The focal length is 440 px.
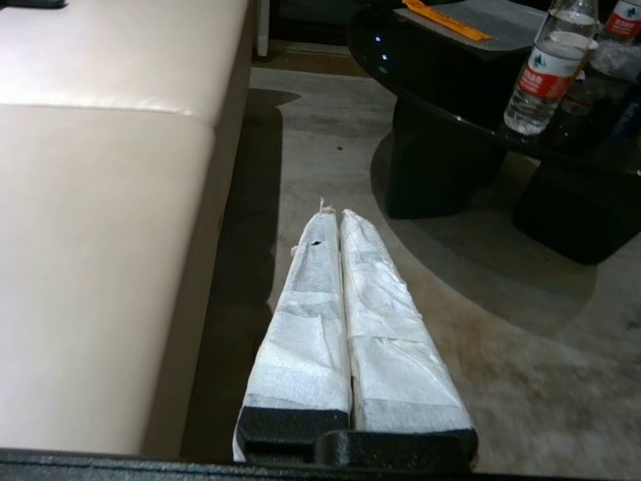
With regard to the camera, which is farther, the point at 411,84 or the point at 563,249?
the point at 563,249

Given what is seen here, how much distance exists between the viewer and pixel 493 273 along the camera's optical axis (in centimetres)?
107.9

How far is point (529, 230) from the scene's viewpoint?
3.942ft

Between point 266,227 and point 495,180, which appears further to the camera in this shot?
point 495,180

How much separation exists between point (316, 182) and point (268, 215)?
0.200m

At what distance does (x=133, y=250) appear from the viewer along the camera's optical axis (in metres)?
0.409

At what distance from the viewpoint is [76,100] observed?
0.629 metres

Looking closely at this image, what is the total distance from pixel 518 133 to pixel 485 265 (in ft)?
1.554

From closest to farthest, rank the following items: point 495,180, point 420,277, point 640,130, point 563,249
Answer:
point 640,130
point 420,277
point 563,249
point 495,180

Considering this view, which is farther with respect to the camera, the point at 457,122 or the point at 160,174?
the point at 457,122

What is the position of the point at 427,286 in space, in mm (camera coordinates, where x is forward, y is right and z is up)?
(1002, 243, -105)

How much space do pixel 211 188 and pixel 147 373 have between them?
32.7cm

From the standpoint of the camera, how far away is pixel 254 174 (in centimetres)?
126.2

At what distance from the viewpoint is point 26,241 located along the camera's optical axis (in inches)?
15.47

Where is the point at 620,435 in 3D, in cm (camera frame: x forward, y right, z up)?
(79.5, 53.6, -34.9)

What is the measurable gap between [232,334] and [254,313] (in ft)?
0.217

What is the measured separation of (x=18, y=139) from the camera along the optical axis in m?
0.515

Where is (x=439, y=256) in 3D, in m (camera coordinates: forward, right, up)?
(1.091, 0.292, -0.041)

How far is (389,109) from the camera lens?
162.8 cm

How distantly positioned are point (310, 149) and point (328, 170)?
11.8cm

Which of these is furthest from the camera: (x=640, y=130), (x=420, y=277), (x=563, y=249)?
(x=563, y=249)

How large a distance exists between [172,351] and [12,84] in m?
0.548

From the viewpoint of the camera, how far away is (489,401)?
0.811 m
